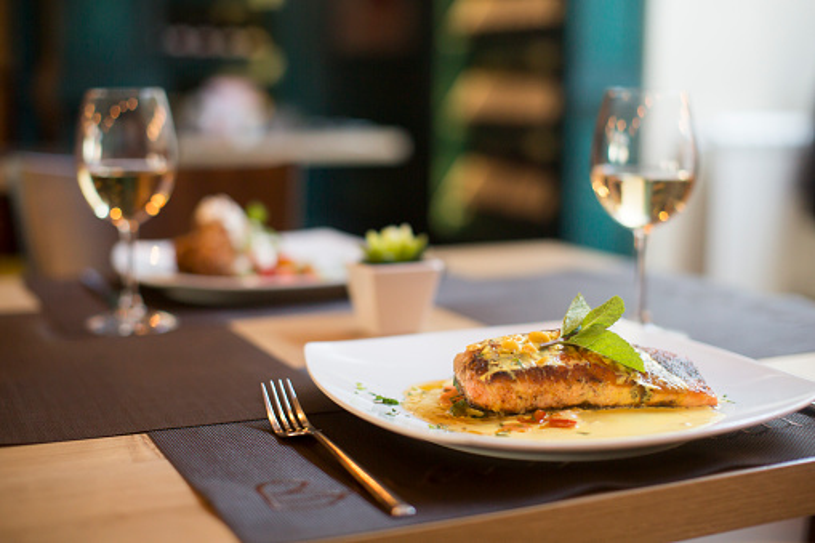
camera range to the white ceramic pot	115.2 cm
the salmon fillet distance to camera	86.2 cm
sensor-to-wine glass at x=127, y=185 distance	117.3 cm
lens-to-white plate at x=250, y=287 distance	126.3 cm
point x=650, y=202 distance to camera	112.3 cm
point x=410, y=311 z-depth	116.0 cm
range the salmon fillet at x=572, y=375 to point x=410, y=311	31.5 cm
